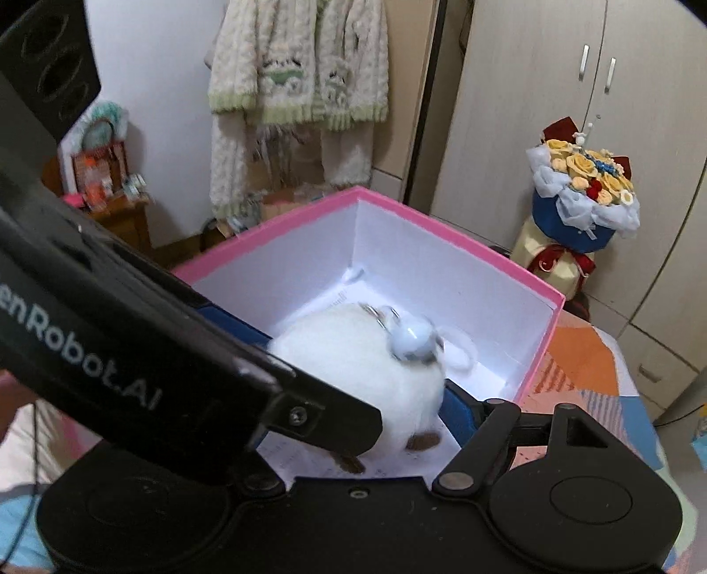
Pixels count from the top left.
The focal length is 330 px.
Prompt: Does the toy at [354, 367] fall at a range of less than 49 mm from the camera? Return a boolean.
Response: False

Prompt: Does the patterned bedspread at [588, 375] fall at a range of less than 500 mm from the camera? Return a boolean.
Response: True

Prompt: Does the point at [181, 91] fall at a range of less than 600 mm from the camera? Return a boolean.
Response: False

